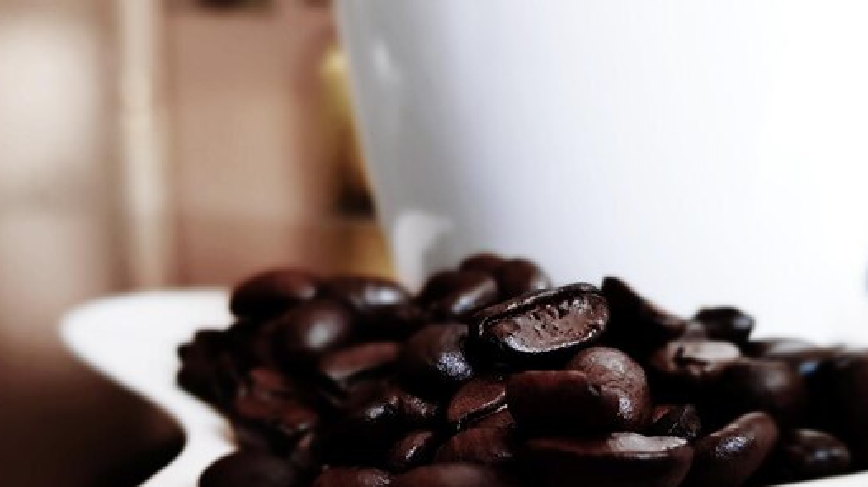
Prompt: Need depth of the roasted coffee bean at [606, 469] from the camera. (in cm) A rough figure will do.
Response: 11 centimetres.

